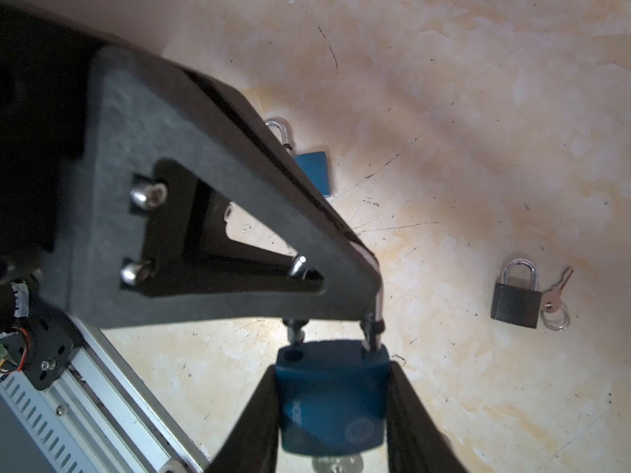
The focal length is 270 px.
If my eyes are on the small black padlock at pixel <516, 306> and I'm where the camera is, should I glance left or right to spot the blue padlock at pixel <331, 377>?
Left
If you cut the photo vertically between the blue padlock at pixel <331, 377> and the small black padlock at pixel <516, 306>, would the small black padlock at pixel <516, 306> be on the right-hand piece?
Yes
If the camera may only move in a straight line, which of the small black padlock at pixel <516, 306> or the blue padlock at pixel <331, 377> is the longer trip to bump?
The small black padlock
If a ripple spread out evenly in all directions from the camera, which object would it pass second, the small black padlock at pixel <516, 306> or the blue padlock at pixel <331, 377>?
The small black padlock
